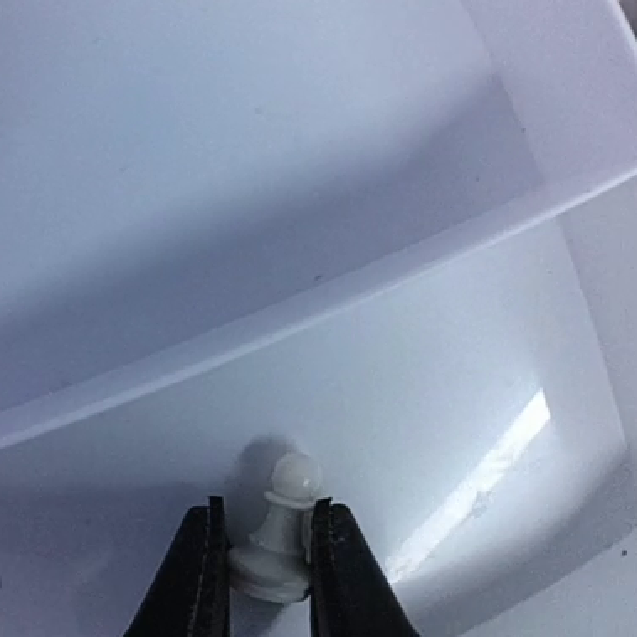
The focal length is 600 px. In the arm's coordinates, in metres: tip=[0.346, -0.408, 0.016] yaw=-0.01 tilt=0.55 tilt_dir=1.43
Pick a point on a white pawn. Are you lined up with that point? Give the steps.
White pawn: at (269, 570)
Going straight down, the gripper lands at: (266, 530)
Gap right in the image ≈ -0.001 m
Gap up in the image ≈ -0.003 m
Image right, in the arm's axes = (cos(yaw), sin(yaw)) = (cos(-0.01), sin(-0.01)) = (1.000, -0.010)
Image up, in the arm's axes = (-sin(yaw), cos(yaw)) = (0.010, 1.000)
Move = gap right × image right + gap up × image up = -0.001 × (1.000, -0.010) + (-0.003) × (0.010, 1.000) = (-0.001, -0.003) m
New position = tip + move = (0.346, -0.408) + (-0.001, -0.003) = (0.345, -0.411) m
Length of the move = √((-0.001)² + (-0.003)²) = 0.003 m
Lined up (within 0.02 m)? 0.003 < 0.02, so yes
